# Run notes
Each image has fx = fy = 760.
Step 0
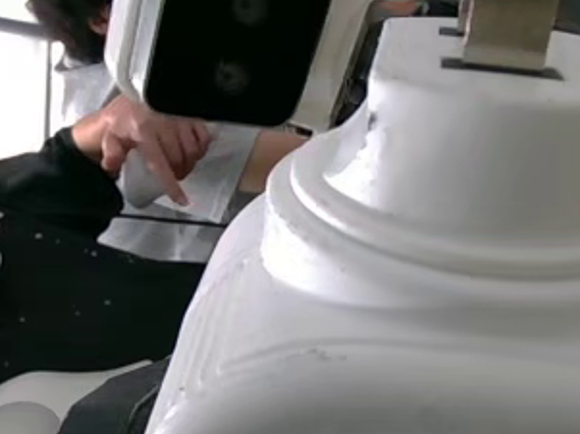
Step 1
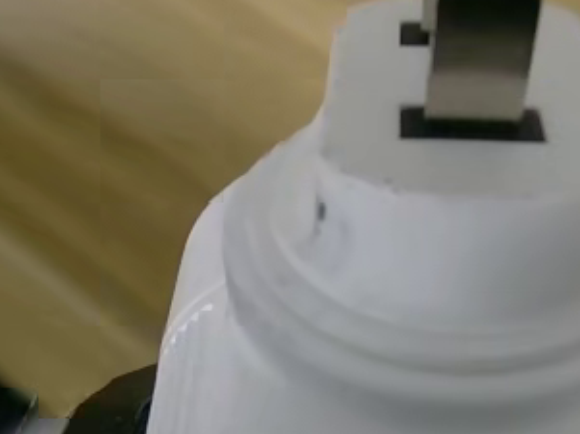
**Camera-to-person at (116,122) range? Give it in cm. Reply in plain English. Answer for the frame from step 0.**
The image puts the person at (116,122) at a depth of 81.5 cm.

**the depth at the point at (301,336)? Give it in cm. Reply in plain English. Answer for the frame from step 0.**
Relative to the camera, the point at (301,336) sits at a depth of 6.1 cm.

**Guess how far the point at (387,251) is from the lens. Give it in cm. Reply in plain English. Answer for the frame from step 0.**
The depth of the point at (387,251) is 6.0 cm.

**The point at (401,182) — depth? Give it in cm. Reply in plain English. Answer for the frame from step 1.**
From where the picture was taken, the point at (401,182) is about 5.5 cm away.

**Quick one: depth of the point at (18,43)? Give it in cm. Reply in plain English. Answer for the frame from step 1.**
The distance from the camera to the point at (18,43) is 23.2 cm.

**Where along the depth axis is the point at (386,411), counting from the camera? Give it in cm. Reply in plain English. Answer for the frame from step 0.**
The depth of the point at (386,411) is 5.6 cm.

